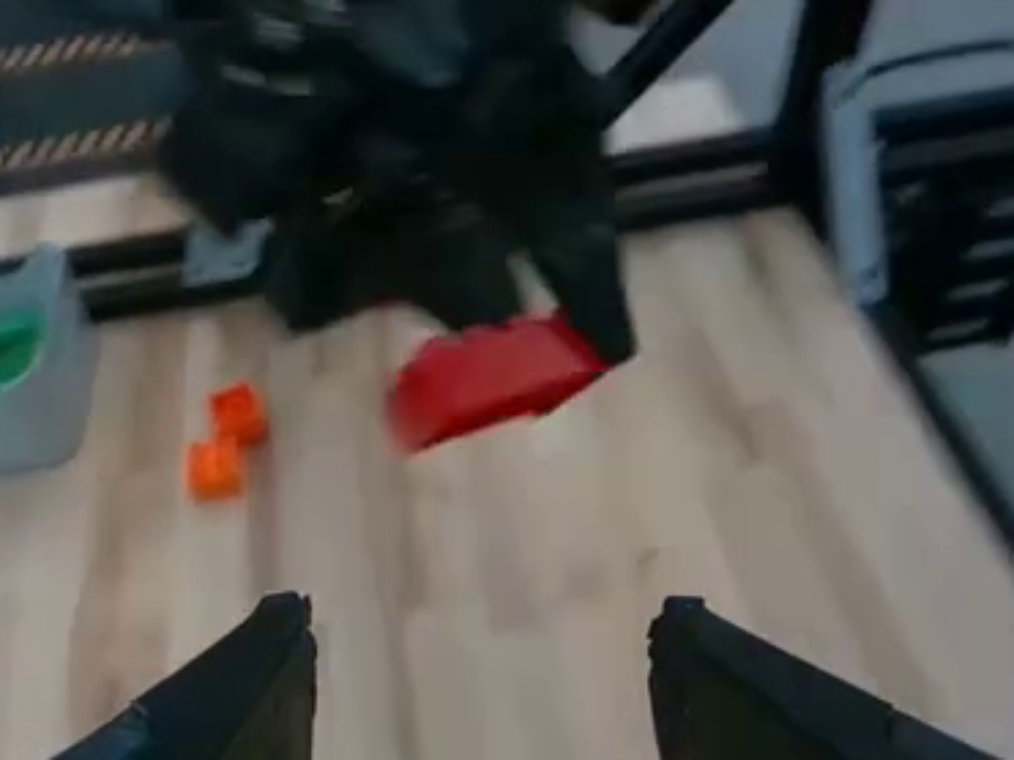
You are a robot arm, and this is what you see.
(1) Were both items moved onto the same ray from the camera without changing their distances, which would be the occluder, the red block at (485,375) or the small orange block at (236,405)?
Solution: the red block
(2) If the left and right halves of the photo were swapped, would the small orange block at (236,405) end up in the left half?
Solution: no
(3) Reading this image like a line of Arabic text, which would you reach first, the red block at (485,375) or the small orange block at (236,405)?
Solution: the red block
